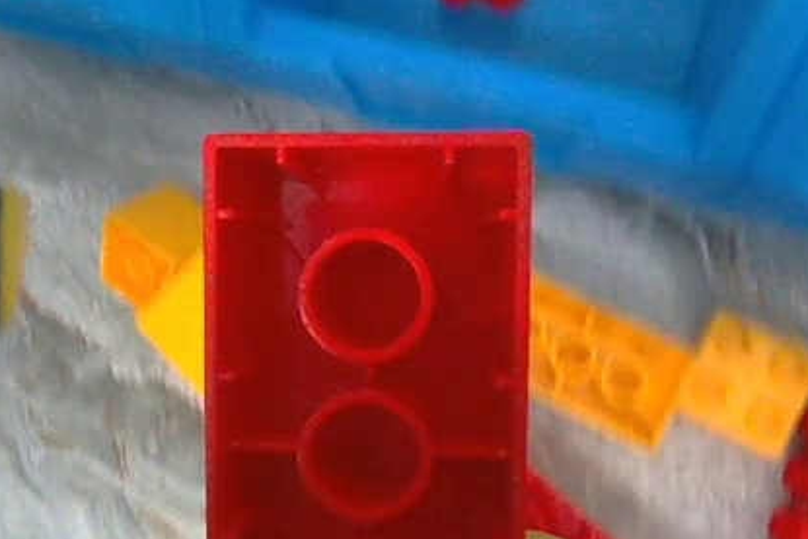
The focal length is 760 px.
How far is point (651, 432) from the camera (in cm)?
21.6
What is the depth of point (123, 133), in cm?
28.8
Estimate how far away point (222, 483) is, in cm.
8.0
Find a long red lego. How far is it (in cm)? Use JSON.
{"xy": [367, 255], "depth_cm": 8.1}
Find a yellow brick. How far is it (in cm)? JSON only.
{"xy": [752, 378], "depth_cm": 21.5}
